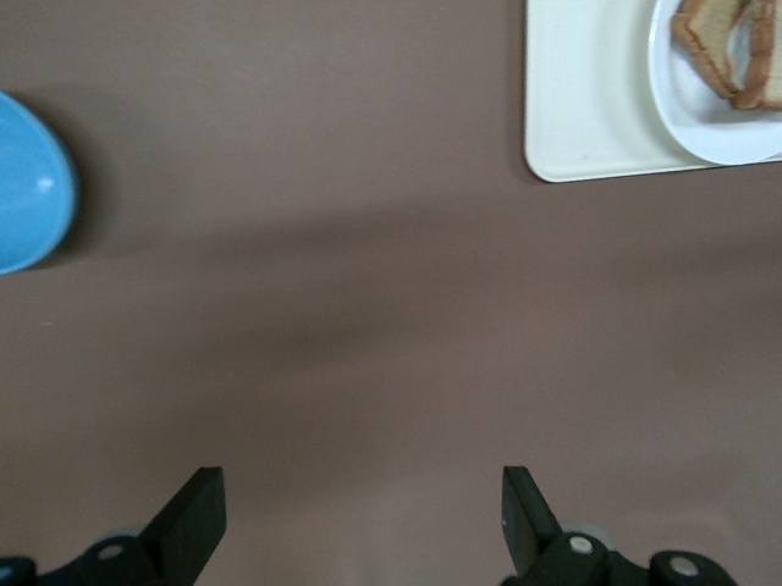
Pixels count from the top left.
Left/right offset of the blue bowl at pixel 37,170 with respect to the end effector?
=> Left: 262 mm
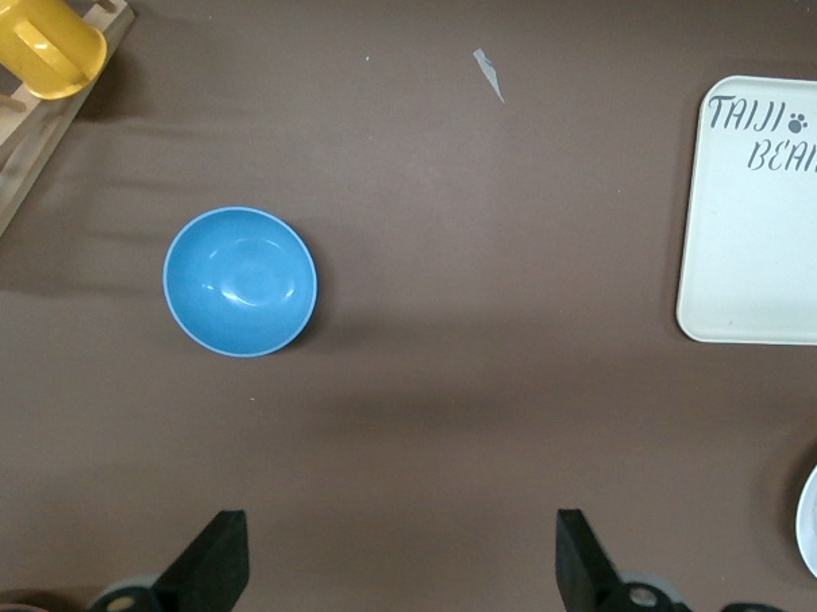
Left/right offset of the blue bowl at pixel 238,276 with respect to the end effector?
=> Left: 182 mm
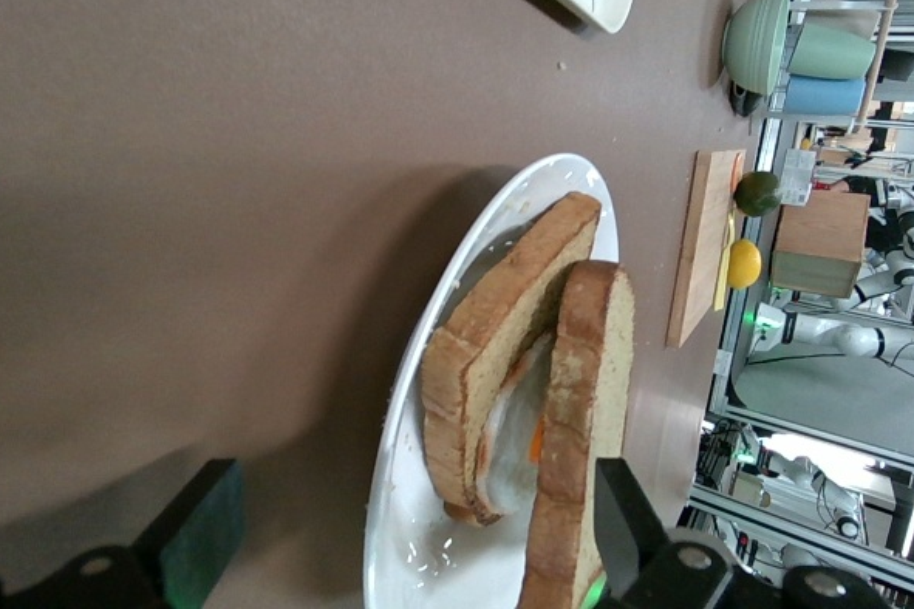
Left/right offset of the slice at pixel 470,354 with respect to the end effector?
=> Right: 15 mm
